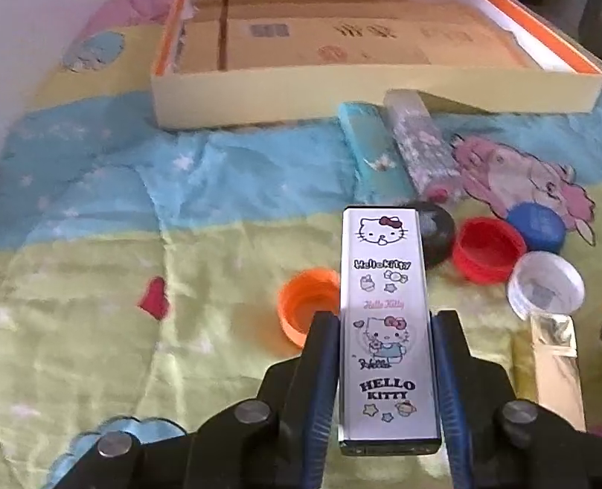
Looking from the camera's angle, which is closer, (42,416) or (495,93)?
(42,416)

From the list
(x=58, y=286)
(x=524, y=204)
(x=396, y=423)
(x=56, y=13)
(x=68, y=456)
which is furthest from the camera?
(x=56, y=13)

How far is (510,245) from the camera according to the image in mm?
180

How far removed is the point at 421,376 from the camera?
111 mm

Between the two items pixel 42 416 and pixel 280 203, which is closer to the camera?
pixel 42 416

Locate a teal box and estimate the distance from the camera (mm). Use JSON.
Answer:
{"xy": [370, 148], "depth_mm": 219}

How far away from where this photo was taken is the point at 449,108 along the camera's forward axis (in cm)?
26.0

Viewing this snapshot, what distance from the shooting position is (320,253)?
0.617 ft

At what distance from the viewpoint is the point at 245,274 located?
7.09 inches

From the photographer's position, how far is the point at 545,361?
133 mm

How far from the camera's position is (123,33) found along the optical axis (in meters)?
0.35

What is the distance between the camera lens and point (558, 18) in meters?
1.95

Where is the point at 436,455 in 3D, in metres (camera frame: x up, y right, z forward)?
(-0.069, 0.040, 0.131)

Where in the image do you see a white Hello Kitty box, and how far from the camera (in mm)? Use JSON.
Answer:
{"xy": [385, 273], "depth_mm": 130}

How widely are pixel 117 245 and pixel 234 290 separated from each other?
0.189ft

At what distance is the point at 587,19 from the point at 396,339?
2054 mm

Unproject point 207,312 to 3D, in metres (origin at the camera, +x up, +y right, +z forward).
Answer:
(-0.026, -0.035, 0.168)

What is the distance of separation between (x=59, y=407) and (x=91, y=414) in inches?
0.53

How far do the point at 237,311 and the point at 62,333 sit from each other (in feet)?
0.23
